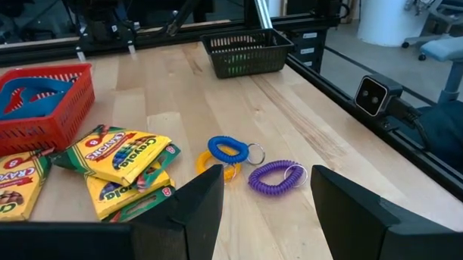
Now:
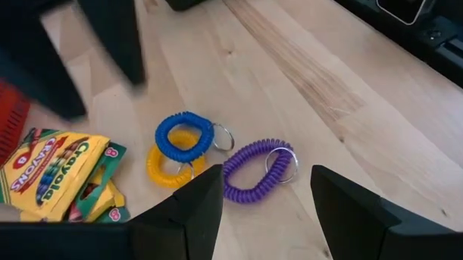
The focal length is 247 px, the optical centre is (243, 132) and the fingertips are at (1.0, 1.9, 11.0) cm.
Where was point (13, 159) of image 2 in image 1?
[84, 141]
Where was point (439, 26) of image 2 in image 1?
[389, 121]
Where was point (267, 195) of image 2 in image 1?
[284, 193]
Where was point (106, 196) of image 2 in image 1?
[164, 177]
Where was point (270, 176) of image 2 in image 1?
[288, 181]
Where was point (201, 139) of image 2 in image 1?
[241, 152]
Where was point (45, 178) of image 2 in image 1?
[119, 154]
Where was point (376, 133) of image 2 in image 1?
[354, 169]
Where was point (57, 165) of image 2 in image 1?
[129, 148]
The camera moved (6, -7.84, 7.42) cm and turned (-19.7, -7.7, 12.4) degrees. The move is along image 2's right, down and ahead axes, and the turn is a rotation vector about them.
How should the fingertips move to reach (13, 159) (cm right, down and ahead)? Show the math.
Same point in image 1: (84, 141)
Lens distortion: small
Without the rotation = (84, 141) rotated by (19.7, 7.7, -12.4) degrees = (121, 86)
Shift in x = 121 - 13 = 108 px
Pixels from centre = 121 - 243 = -122 px
Depth = (focal length · move right - pixels from centre · move ahead) / shift = (247 · 6 - (-122) · 7.42) / 108 = (1482 - (-905.24)) / 108 = 2387.24 / 108 = 22.1 cm
Right of the camera ≈ -20.9 cm
Down from the camera ≈ 2.5 cm
From the fingertips = (right, down, depth) - fingertips = (-20.9, 2.5, 22.1) - (1.0, 1.9, 11.0) = (-21.9, 0.6, 11.1) cm
If I closed now, would that point be between the fingertips? no
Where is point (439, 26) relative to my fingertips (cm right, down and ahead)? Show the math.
Same point in image 1: (389, 121)
Lens distortion: small
Without the rotation = (389, 121) rotated by (19.7, 7.7, -12.4) degrees = (440, -18)
Shift in y = -18 - 26 = -44 px
Pixels from centre = -18 - 132 = -150 px
Depth = (focal length · move down - pixels from centre · move ahead) / shift = (247 · (-7.84) - (-150) · 7.42) / (-44) = (-1936.48 - (-1113)) / (-44) = -823.48 / (-44) = 18.7 cm
Right of the camera ≈ 15.1 cm
Down from the camera ≈ -8.1 cm
From the fingertips = (right, down, depth) - fingertips = (15.1, -8.1, 18.7) - (1.0, 1.9, 11.0) = (14.1, -10.0, 7.7) cm
If I closed now, would that point be between the fingertips? no
